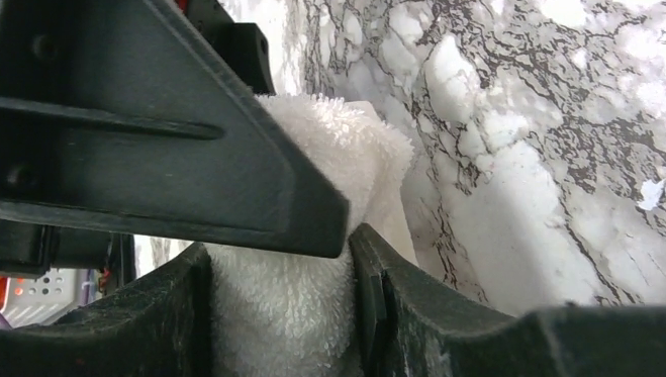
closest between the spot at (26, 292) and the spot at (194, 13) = The spot at (194, 13).
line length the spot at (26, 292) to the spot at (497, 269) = 62.7 centimetres.
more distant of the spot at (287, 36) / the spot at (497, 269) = The spot at (287, 36).
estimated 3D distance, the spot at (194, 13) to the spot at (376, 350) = 14.6 centimetres.
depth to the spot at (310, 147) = 10.5 centimetres.
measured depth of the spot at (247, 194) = 9.5 centimetres.
